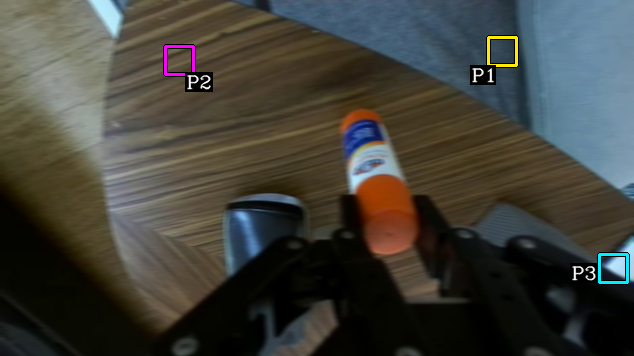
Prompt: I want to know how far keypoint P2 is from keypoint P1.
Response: Approximately 707 mm

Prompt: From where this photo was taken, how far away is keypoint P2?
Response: Approximately 222 mm

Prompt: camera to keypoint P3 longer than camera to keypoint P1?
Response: No

